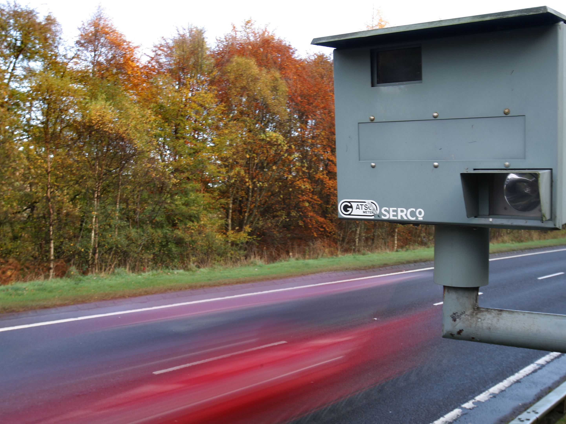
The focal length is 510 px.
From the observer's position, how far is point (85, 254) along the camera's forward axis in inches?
664

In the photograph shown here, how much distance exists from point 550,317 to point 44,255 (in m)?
17.2

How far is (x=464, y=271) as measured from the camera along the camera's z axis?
7.77 feet

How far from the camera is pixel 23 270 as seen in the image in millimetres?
16284

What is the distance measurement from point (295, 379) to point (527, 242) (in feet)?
81.4

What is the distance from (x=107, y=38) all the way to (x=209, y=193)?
28.2 feet

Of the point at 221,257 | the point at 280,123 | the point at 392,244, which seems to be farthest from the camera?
the point at 392,244

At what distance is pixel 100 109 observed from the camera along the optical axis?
16630mm

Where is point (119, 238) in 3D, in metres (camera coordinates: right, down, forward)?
(-5.43, 0.90, 16.93)

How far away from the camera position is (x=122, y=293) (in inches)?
411

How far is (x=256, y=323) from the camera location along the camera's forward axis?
8.44 metres

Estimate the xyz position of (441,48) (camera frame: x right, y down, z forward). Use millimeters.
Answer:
(702, -726, 2225)

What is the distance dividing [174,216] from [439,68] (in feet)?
59.1

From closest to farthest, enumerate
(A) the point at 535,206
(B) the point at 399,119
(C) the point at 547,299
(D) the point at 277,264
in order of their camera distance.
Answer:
1. (A) the point at 535,206
2. (B) the point at 399,119
3. (C) the point at 547,299
4. (D) the point at 277,264

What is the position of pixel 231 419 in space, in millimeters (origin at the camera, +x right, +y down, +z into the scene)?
(-501, 2025, 4929)

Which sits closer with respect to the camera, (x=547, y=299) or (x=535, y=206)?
(x=535, y=206)

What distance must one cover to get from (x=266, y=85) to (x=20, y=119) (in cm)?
1062

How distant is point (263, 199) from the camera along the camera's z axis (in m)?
24.7

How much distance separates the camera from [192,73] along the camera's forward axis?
2357 cm

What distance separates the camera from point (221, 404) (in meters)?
5.28

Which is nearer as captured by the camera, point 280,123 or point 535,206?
point 535,206

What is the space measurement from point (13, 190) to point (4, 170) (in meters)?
0.95

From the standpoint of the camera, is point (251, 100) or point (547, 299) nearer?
point (547, 299)
